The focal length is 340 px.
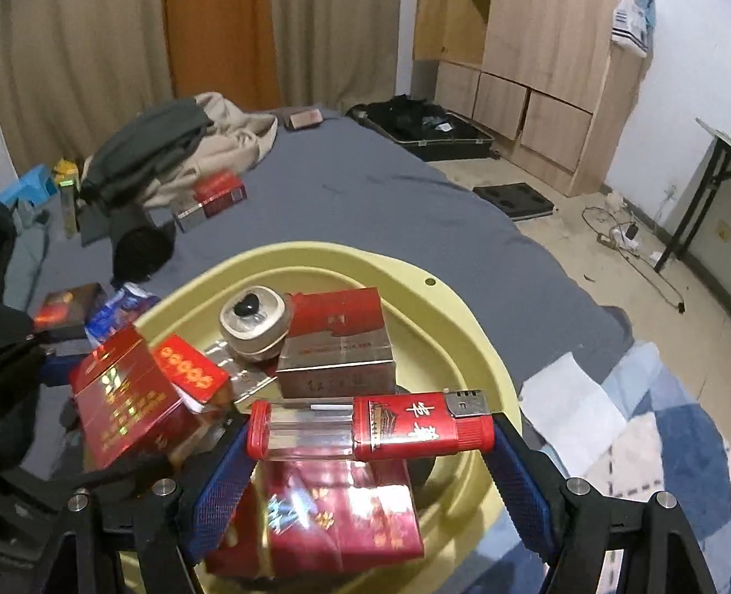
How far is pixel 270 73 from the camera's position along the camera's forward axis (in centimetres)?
143.0

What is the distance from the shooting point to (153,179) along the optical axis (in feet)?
1.168

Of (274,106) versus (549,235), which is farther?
(274,106)

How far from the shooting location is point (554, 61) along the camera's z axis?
1065 mm

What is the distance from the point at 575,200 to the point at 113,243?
5.486 ft

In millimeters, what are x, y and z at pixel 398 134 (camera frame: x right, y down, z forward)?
(149, -751, 1454)

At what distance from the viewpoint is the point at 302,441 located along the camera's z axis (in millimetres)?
101

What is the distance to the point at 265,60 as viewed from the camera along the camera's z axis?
4.462ft

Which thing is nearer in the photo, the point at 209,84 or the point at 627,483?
the point at 627,483

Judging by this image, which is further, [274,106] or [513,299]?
[274,106]

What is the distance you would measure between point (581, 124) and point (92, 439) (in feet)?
5.486

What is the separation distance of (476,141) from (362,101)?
74.6 centimetres

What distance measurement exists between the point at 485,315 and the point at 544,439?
3.99 inches

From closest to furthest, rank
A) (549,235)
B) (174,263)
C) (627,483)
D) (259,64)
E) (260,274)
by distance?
1. (627,483)
2. (260,274)
3. (174,263)
4. (549,235)
5. (259,64)

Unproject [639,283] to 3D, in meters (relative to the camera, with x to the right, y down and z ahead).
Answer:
(1.015, -0.079, 0.977)

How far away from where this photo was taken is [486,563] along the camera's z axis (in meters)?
0.131

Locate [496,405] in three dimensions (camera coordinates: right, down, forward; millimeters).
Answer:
(66, 53, 157)

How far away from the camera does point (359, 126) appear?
517 mm

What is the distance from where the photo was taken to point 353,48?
150.9 centimetres

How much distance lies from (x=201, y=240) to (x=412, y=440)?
31.0 cm

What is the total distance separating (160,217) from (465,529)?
15.89 inches

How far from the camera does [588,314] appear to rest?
0.244 metres

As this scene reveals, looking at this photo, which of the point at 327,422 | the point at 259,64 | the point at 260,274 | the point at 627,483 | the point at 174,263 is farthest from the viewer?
the point at 259,64
